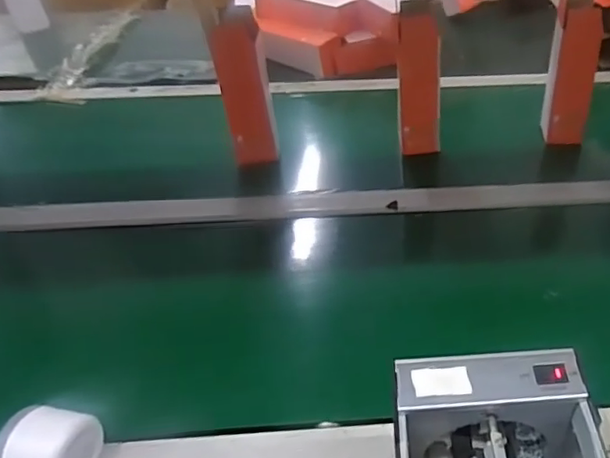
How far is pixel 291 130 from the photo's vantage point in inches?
42.87

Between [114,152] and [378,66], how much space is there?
62.4 centimetres

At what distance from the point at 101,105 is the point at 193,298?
18.24 inches

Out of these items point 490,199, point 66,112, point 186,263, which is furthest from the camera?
point 186,263

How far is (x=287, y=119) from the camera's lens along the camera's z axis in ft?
3.522

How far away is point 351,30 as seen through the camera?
105.1cm

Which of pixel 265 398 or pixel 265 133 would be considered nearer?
pixel 265 133

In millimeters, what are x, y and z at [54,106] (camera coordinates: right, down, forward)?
(-462, -235, 1243)

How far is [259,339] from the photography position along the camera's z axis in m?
1.478

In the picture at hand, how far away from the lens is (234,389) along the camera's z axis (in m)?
1.454

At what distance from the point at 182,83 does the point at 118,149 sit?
353 millimetres

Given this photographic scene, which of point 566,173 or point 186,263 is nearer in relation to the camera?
point 566,173

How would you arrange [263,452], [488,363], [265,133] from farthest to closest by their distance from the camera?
[265,133] → [263,452] → [488,363]

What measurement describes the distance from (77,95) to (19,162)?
10.82 inches

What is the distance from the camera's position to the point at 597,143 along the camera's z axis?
1.165 metres

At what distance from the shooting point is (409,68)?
30.24 inches

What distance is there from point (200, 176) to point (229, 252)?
19.4 cm

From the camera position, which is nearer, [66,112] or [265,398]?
[66,112]

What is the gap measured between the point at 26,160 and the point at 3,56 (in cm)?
23.6

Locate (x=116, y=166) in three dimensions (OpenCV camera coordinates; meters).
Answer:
(-0.395, -0.139, 1.396)

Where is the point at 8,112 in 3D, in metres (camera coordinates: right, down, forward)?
(-0.517, -0.211, 1.193)

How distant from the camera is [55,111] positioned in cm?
123.9

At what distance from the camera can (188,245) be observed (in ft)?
4.642
